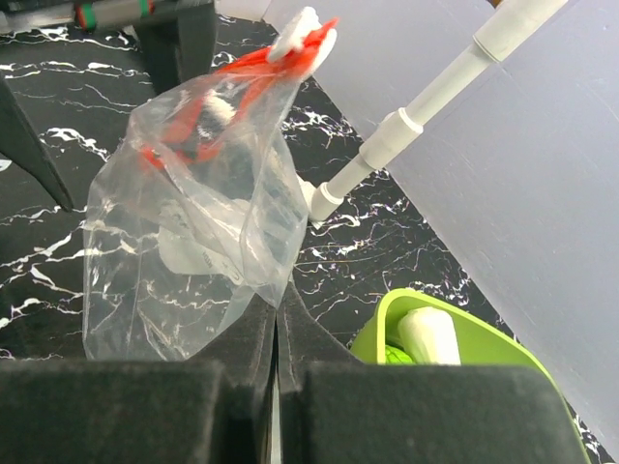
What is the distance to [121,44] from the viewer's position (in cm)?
51.1

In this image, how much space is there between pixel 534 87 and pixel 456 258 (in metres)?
0.27

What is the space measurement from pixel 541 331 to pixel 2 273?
69.3cm

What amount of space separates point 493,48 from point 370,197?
31.5 cm

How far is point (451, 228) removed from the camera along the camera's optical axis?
2.300 feet

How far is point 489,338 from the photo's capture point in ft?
1.57

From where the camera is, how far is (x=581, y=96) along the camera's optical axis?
0.57m

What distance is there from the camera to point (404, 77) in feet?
2.27

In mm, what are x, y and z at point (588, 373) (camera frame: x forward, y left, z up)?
(634, -407, -207)

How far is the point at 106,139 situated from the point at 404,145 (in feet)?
0.99

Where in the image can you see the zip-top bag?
[180,242]

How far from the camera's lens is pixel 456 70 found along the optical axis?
38.5 centimetres

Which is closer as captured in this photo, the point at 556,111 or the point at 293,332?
the point at 293,332

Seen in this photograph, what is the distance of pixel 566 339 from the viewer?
2.100ft

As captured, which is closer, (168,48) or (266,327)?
(266,327)

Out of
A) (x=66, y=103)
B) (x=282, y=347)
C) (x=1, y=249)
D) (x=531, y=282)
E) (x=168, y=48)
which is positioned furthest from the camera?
(x=531, y=282)

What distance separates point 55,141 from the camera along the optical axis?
37.3cm

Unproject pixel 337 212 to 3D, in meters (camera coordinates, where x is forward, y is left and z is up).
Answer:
(0.577, -0.036, 0.027)
